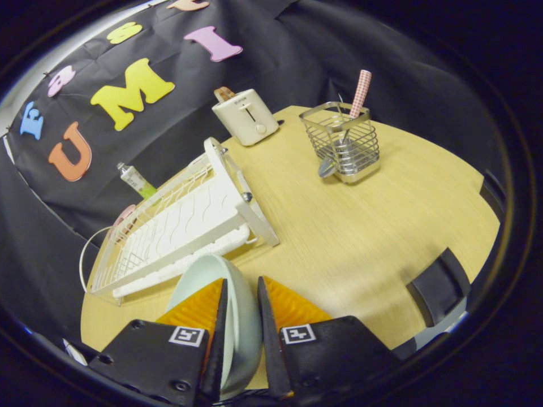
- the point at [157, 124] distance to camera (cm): 60.6
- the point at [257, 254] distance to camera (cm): 21.8
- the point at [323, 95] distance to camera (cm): 76.1
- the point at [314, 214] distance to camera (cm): 22.9
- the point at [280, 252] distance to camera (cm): 20.7
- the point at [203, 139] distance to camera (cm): 72.3
